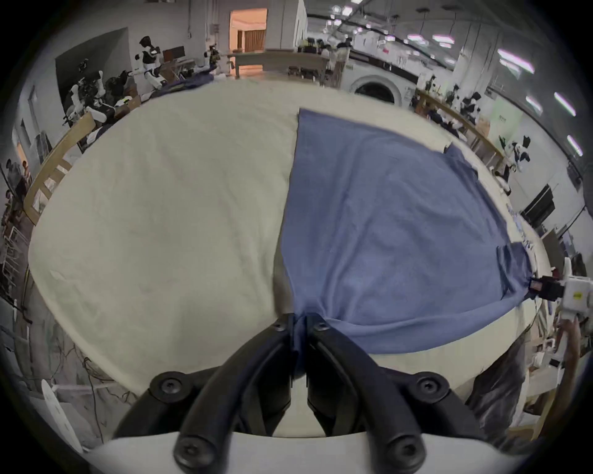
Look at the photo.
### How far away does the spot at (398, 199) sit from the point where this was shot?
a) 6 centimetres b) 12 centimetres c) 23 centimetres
c

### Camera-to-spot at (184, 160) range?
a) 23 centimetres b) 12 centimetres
a

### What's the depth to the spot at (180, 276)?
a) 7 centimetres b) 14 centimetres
b

